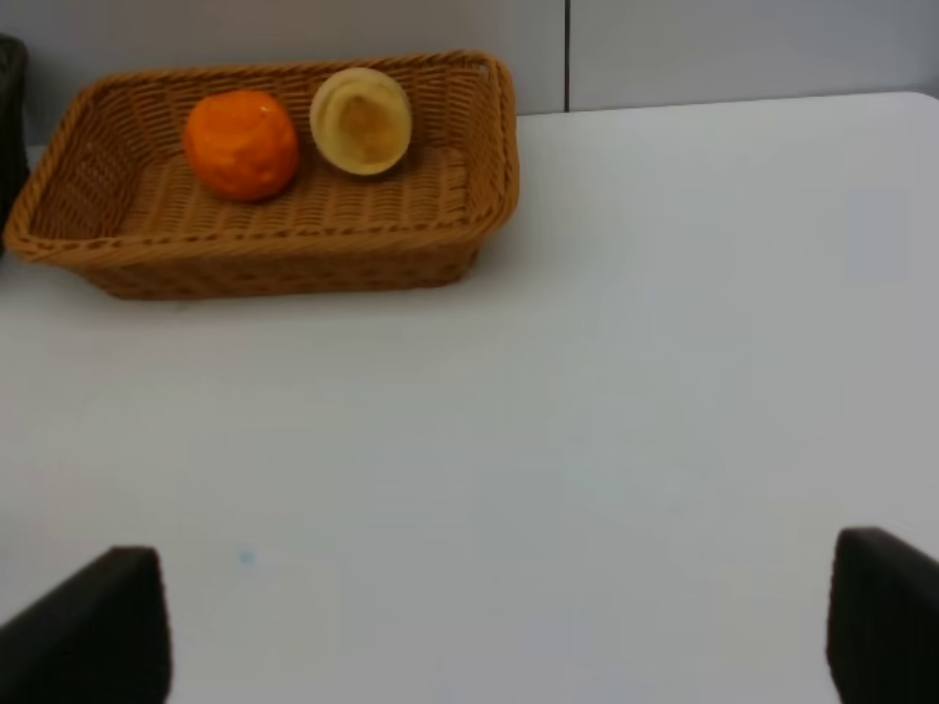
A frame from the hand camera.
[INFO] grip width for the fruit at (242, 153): 2.7 inches
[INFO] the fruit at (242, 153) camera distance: 21.5 inches
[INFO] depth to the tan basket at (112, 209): 22.8 inches
